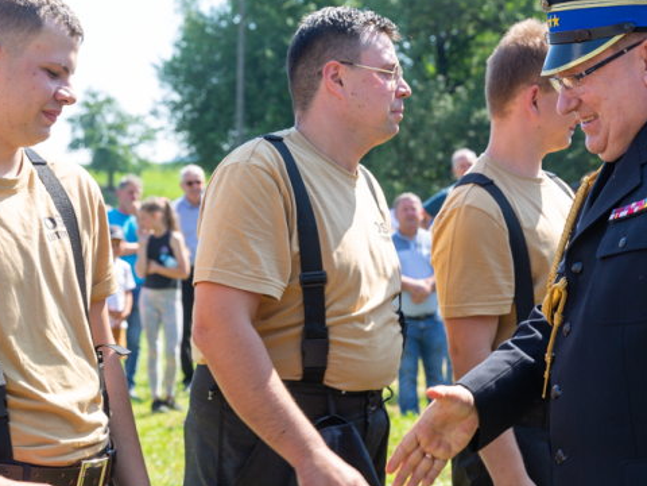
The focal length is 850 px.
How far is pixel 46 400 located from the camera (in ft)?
7.35

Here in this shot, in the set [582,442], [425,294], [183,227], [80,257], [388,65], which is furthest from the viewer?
[183,227]

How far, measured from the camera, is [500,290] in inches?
114

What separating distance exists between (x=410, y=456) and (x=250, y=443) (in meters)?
0.57

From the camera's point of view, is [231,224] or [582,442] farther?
[231,224]

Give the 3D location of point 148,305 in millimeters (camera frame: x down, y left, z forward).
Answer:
(688, 1921, 9637)

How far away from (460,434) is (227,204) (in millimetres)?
945

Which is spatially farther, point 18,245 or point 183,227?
point 183,227

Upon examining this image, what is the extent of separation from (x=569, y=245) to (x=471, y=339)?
2.65ft

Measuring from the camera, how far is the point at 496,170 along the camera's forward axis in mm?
3125

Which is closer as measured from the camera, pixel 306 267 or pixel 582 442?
pixel 582 442

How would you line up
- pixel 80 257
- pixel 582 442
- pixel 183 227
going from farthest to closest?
pixel 183 227, pixel 80 257, pixel 582 442

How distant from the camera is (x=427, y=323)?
29.6 feet

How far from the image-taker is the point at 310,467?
232 cm

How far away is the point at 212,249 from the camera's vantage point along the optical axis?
251cm

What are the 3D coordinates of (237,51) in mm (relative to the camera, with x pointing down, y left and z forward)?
(-7097, 3168, 31575)

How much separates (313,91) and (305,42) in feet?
0.58

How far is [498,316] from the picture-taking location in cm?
295

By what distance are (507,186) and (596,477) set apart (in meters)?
1.36

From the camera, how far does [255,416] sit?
2.38 m

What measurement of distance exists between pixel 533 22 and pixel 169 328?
711 centimetres

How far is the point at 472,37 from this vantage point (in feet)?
94.5

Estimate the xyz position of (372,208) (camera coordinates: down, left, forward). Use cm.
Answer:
(-12, -17, 296)
